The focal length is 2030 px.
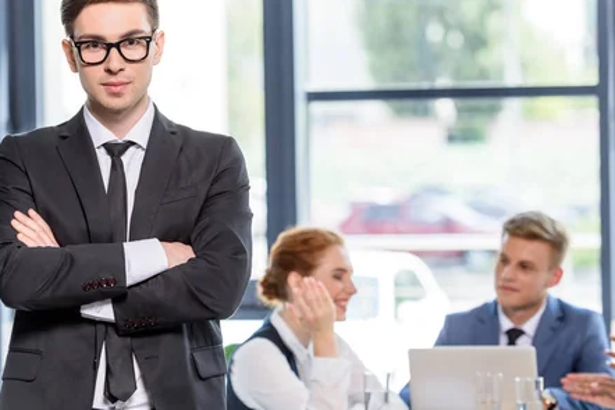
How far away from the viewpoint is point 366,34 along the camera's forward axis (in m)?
8.55

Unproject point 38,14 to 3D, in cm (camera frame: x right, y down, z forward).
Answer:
(-116, -82, 878)

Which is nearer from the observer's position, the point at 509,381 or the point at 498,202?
the point at 509,381

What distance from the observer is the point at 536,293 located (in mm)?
7072

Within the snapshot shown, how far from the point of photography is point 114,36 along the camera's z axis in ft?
12.0

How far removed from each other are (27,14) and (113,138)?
16.8 ft

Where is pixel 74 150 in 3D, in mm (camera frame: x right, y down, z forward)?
(-429, -100, 3739)

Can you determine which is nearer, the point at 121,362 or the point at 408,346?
the point at 121,362

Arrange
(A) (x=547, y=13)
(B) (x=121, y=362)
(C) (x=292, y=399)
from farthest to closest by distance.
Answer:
(A) (x=547, y=13) → (C) (x=292, y=399) → (B) (x=121, y=362)

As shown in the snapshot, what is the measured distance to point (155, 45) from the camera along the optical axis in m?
3.76

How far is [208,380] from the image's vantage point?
3594mm

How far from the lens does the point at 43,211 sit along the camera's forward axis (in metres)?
3.81

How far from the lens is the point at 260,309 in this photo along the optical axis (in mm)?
8554

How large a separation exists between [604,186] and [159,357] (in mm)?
4879

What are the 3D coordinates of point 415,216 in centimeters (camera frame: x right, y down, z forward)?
(45, 5, 850)

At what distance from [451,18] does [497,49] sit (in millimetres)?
233

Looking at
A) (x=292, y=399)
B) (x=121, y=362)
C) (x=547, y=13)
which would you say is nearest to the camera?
(x=121, y=362)

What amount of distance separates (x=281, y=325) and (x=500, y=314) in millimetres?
1179

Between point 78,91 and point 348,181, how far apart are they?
1.31 metres

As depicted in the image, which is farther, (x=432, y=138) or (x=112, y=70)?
(x=432, y=138)

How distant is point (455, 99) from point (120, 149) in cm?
480

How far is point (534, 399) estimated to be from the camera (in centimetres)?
587

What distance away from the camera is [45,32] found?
8829 millimetres
